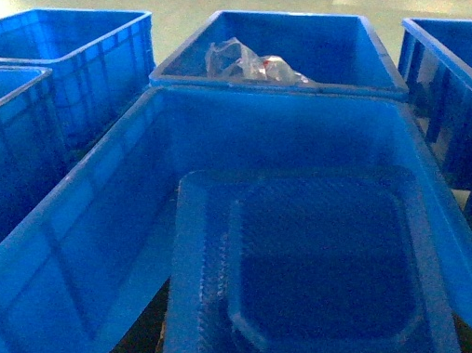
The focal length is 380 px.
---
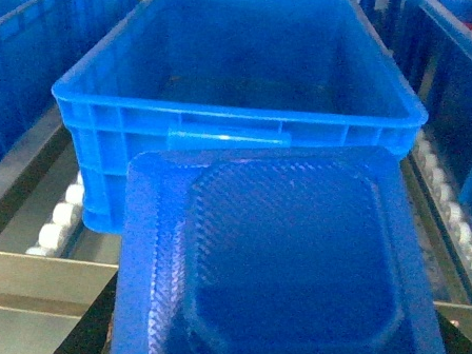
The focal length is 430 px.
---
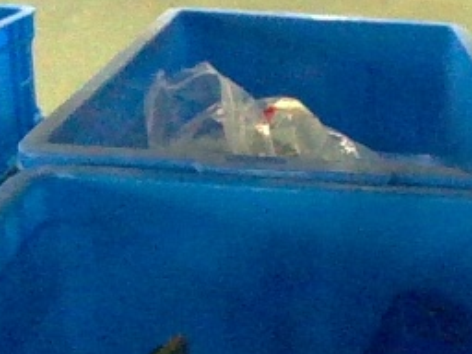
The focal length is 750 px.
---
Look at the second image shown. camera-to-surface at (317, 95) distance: 72.4 cm
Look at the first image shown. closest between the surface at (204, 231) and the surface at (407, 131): the surface at (204, 231)
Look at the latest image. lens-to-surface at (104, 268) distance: 46.9 cm
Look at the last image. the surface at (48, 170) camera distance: 45.6 cm
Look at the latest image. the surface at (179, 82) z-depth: 73.5 cm
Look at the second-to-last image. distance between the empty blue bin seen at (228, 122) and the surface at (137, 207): 29.2 cm
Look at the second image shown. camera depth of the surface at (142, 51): 58.7 cm
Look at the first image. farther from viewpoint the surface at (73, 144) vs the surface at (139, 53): the surface at (139, 53)
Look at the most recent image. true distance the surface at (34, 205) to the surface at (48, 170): 2.6 cm
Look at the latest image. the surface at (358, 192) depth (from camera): 43.4 cm
